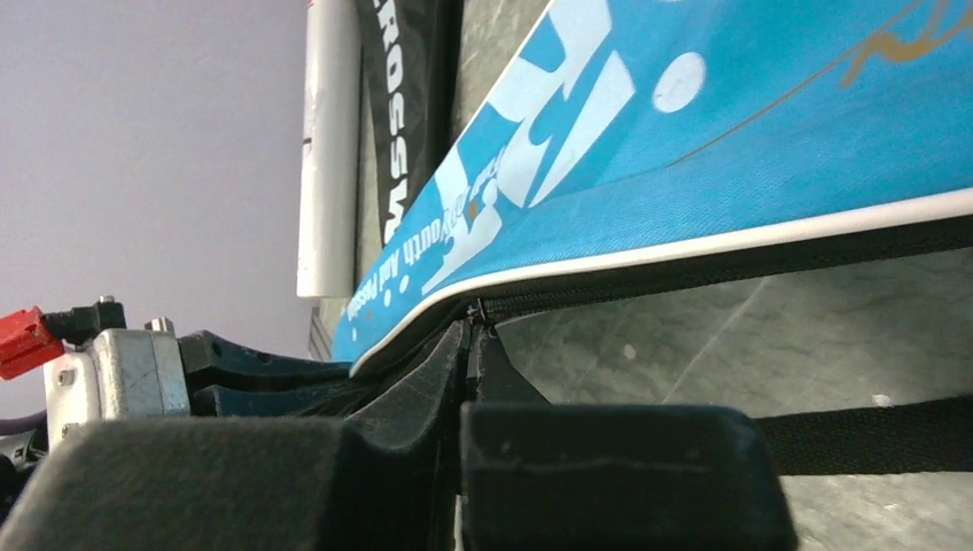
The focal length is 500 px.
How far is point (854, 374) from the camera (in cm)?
14.8
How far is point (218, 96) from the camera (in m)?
0.66
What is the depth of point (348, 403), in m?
0.29
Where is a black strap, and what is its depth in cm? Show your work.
Position in the image: (900, 439)
Endpoints: (864, 408), (866, 473)
Size in the image = sqrt((866 - 864)^2 + (473 - 408)^2) = 65 px
Real size ≈ 1.9 cm
Depth = focal length * real size / size in the image = 500 * 1.9 / 65 = 14.6 cm
